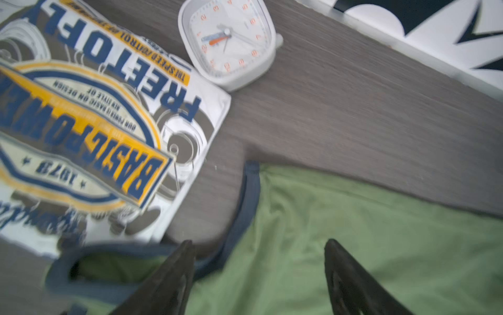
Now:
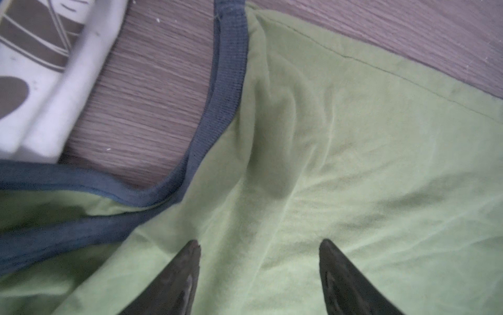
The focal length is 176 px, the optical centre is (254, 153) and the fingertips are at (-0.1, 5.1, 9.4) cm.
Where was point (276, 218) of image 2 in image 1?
[272, 281]
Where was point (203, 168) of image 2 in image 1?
[232, 253]
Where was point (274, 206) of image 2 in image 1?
[272, 275]
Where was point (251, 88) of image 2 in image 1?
[261, 208]
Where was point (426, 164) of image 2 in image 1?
[380, 251]
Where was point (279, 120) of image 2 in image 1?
[277, 224]
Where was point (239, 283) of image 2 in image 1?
out of view
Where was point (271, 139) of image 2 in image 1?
[272, 235]
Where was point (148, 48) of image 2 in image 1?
[210, 180]
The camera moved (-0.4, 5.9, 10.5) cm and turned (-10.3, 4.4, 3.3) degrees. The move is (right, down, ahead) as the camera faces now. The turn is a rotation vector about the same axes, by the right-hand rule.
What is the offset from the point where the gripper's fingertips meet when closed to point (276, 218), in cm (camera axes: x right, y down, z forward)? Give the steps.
Match in image 1: (272, 281)
Lens distortion: small, but non-square pixels can throw off triangulation
Estimated depth ≈ 12.6 cm
Right of the camera ≈ 1.6 cm
Down from the camera ≈ 4.4 cm
Offset = (right, down, depth) - fingertips = (1.6, 4.4, 12.6) - (-0.1, 5.1, 9.4) = (1.7, -0.7, 3.2) cm
Between the fingers? no
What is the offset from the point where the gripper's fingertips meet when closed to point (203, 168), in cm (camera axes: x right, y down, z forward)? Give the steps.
Match in image 1: (232, 253)
Lens distortion: small, but non-square pixels can throw off triangulation
Estimated depth ≈ 11.1 cm
Right of the camera = (x - centre x) · depth / focal length = (203 - 254) · 11.1 / 176 = -3.2 cm
Down from the camera = (y - centre y) · depth / focal length = (168 - 153) · 11.1 / 176 = 0.9 cm
Offset = (right, down, depth) - fingertips = (-3.2, 0.9, 11.1) - (-0.1, 5.1, 9.4) = (-3.1, -4.2, 1.7) cm
Between the fingers? no
